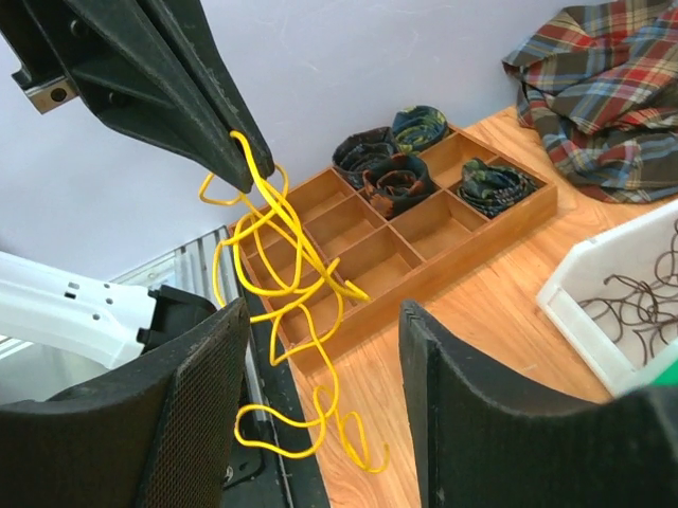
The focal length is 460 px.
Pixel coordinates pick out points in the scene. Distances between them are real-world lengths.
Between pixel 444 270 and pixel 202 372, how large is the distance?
419mm

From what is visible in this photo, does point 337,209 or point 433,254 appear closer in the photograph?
point 433,254

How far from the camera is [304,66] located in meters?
0.619

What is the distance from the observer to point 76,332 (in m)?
0.366

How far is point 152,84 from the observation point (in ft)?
0.530

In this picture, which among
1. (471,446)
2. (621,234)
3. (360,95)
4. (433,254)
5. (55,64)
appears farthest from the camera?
(360,95)

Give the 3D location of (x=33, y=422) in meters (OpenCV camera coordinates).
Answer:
(-0.031, 0.017, 0.046)

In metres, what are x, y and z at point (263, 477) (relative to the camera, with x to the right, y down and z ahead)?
(-0.072, 0.213, 0.433)

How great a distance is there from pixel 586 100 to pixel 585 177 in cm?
11.9

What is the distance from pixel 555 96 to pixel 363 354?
452 mm

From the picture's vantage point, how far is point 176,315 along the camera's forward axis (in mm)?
414

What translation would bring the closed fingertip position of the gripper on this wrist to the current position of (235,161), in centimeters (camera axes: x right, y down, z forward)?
(-3.1, -5.1, 0.8)

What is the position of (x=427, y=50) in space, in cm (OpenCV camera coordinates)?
(12.9, -29.7, 65.8)

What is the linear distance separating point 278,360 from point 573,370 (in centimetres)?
29.9

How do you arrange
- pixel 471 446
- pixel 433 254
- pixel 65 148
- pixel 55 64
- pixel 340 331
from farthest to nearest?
pixel 65 148 → pixel 433 254 → pixel 340 331 → pixel 55 64 → pixel 471 446

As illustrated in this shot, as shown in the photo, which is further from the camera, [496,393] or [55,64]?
[55,64]

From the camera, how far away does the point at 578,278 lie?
16.01 inches

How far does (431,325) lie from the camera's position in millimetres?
116

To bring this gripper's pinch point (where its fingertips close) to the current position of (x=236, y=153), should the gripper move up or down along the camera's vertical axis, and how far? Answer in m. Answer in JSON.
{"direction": "up", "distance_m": 0.053}

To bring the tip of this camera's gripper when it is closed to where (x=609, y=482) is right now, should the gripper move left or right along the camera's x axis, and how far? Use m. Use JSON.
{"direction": "right", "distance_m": 0.028}

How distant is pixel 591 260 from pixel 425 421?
360mm

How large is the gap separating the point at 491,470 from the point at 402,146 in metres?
0.592

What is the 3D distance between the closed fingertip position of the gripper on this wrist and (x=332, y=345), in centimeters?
34.2

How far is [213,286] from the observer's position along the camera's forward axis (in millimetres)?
631

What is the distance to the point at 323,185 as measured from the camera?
0.665 metres

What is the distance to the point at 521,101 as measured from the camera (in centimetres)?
67.4
